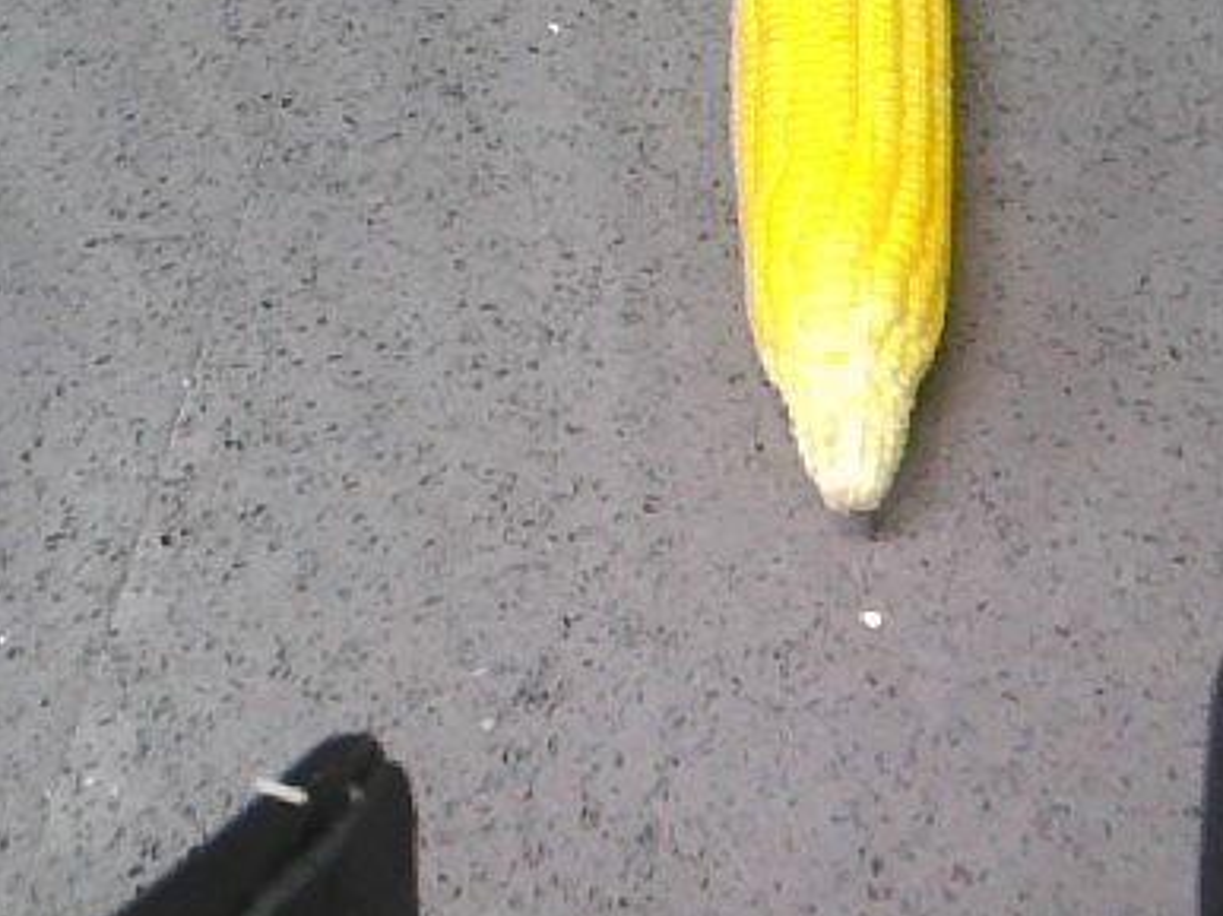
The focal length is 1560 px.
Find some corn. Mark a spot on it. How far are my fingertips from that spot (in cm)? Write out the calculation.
Where the fingertips would meet: at (828, 838), depth ≈ 11.7 cm
Corn: at (844, 20), depth ≈ 34.2 cm
Ahead = object depth - fingertip depth = 34.2 - 11.7 = 22.5 cm
Right of the fingertips ≈ 0.9 cm
Down from the fingertips ≈ -11.7 cm
Distance = √(ahead² + right² + down²) = √(22.5² + 0.9² + (-11.7)²) = 25.4 cm
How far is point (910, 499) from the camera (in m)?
0.33
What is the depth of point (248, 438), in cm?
33.0
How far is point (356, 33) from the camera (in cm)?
40.0
